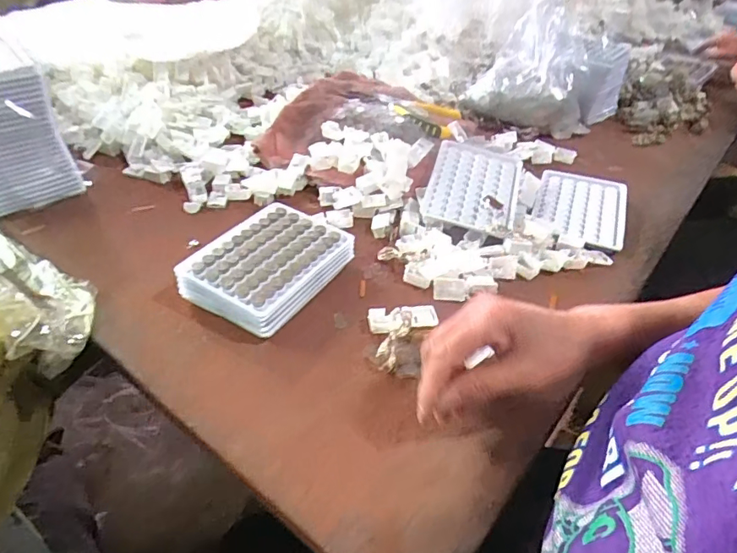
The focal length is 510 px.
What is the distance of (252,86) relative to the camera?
0.758 meters

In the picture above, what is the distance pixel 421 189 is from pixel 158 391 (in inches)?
13.05

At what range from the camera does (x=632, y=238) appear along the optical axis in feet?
1.790

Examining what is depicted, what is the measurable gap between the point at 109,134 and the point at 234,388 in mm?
396

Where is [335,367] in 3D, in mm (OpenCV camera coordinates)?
(-25, 70, 395)

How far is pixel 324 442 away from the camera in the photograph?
0.345m

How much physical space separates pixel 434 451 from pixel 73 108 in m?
0.581

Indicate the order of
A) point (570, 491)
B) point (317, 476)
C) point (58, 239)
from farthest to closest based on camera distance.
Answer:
1. point (58, 239)
2. point (317, 476)
3. point (570, 491)

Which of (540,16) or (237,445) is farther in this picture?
(540,16)

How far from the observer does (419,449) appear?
34.1cm

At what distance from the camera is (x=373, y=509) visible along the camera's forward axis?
0.308 m

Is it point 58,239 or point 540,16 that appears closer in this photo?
point 58,239

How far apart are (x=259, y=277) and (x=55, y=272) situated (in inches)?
7.10

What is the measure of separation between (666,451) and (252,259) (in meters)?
0.320

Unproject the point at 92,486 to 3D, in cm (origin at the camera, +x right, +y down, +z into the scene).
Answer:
(-45.4, 34.5, 84.7)

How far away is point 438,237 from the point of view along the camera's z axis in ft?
1.675

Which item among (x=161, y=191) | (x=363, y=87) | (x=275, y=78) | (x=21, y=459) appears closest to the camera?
(x=21, y=459)

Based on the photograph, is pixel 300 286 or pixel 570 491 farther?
pixel 300 286

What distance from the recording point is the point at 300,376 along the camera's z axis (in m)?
0.386

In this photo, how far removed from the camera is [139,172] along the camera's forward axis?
1.905ft

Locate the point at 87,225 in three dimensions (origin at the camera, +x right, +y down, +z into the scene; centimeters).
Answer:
(-27.7, -5.0, 50.8)

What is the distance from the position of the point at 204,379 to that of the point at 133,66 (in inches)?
18.68

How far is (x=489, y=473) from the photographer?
1.080ft
